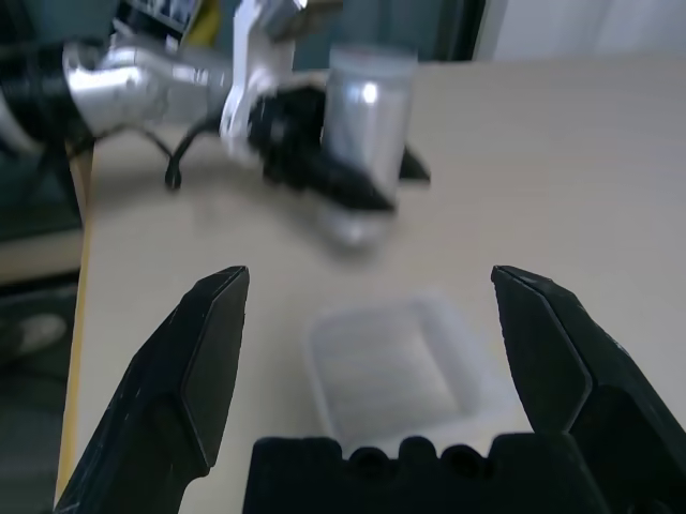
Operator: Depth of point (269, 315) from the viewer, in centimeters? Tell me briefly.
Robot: The distance from the camera to point (269, 315) is 33.0 centimeters.
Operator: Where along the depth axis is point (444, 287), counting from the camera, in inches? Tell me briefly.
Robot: The distance between the lens and point (444, 287) is 14.1 inches.
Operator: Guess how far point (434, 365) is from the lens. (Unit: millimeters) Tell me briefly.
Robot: Point (434, 365) appears at a camera distance of 298 millimeters.
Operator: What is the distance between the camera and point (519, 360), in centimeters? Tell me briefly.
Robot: From the lens, point (519, 360) is about 10.3 centimeters away.
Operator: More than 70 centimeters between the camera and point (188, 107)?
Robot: no
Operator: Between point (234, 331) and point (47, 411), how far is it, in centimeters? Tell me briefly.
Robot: As the crow flies, point (47, 411) to point (234, 331) is 129.1 centimeters.
